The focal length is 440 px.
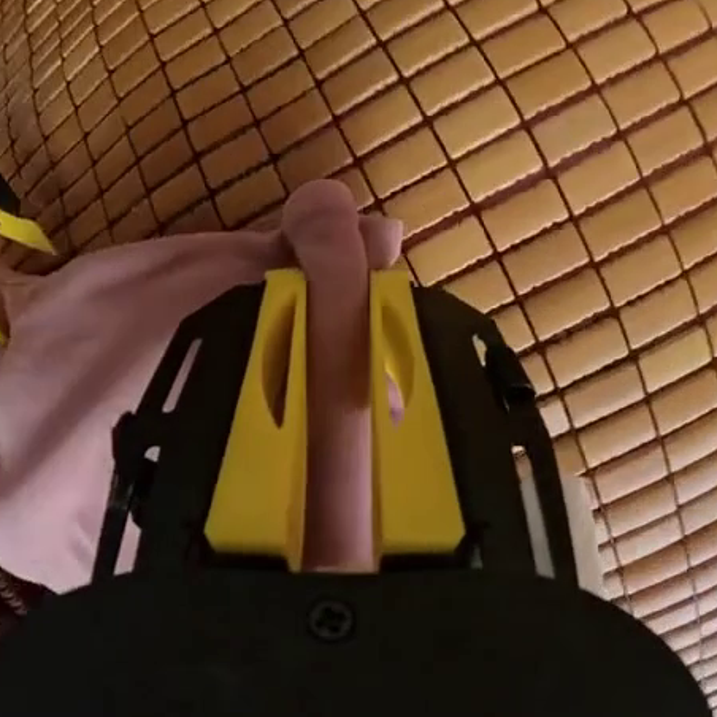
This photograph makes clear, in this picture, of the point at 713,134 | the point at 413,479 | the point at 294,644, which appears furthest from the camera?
the point at 713,134

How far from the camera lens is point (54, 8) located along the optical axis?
0.295m

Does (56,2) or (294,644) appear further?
(56,2)

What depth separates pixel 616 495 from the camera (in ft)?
0.885

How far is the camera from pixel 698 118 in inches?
7.67

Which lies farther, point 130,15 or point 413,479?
point 130,15

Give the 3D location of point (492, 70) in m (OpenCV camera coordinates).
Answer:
(0.084, -0.169, 0.222)

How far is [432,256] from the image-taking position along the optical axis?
0.857 ft

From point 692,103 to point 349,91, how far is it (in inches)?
8.66

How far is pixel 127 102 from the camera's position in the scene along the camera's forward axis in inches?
11.41

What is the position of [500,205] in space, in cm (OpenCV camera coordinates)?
(8.5, -8.7, 24.3)

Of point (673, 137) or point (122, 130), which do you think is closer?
point (673, 137)

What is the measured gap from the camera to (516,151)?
23.1cm

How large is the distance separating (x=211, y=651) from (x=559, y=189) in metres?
0.264

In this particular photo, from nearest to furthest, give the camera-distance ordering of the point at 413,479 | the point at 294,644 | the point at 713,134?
the point at 294,644 < the point at 413,479 < the point at 713,134

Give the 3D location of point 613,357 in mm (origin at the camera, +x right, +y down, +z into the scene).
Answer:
(155, 5, 249)

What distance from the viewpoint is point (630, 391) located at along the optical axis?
25.1cm

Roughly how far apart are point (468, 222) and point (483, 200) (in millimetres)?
16

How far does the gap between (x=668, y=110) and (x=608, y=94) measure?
40 mm

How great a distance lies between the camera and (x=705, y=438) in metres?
0.245

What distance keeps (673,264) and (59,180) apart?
48.7 centimetres

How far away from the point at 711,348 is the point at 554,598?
0.265 m

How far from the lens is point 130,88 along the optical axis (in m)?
0.287
